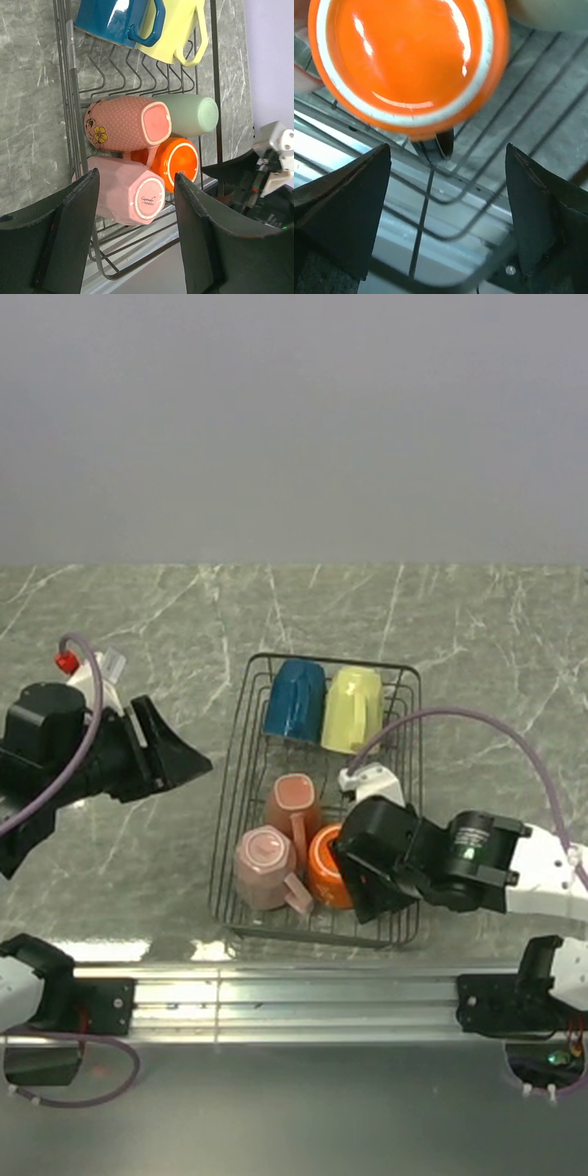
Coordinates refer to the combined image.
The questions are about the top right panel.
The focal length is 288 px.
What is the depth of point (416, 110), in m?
0.12
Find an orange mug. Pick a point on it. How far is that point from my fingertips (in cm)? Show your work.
Where the fingertips would meet: at (446, 152), depth: about 14.9 cm
Orange mug: at (408, 35), depth: about 11.2 cm
Forward = object depth - fingertip depth = 11.2 - 14.9 = -3.7 cm
Right of the fingertips: about -1.3 cm
Down from the fingertips: about -5.1 cm
Distance = sqrt(forward^2 + right^2 + down^2) = sqrt((-3.7)^2 + (-1.3)^2 + (-5.1)^2) = 6.4 cm
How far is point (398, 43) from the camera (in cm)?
11.3
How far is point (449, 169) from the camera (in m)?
0.26
